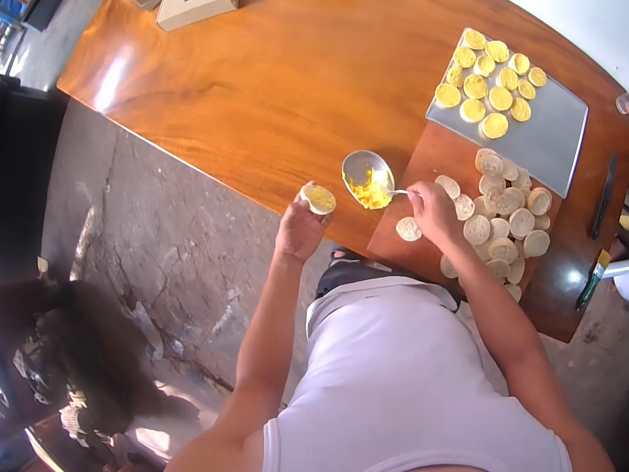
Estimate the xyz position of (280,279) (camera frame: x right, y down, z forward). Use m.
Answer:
(-0.058, 0.074, 0.502)

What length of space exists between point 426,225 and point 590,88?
0.79 meters

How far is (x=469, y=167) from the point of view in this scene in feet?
2.04

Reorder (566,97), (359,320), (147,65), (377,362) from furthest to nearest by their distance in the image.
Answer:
(147,65) > (566,97) > (359,320) > (377,362)

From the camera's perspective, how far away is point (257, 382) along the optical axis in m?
0.38

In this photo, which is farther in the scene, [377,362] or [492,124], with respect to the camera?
[492,124]

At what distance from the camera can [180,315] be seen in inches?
64.89

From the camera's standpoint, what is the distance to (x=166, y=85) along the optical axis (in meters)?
0.74

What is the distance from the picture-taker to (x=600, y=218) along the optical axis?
0.57 metres

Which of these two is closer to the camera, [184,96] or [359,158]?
[359,158]

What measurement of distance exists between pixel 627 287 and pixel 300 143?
191.6 cm

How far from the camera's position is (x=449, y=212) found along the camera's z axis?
1.603 ft

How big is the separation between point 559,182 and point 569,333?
46.2 cm

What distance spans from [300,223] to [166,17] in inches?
30.73

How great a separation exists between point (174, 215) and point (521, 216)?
1671 millimetres

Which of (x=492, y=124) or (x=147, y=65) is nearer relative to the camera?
(x=492, y=124)

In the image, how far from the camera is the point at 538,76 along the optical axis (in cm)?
56.7

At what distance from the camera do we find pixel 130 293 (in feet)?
5.61

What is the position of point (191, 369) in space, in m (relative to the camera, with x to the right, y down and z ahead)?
(-0.787, 0.821, 1.619)

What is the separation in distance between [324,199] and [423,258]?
287 millimetres

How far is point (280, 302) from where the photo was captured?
0.47 m

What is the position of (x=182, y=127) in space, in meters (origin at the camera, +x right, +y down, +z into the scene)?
(-0.381, -0.290, 0.745)

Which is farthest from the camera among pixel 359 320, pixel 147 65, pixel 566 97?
pixel 147 65
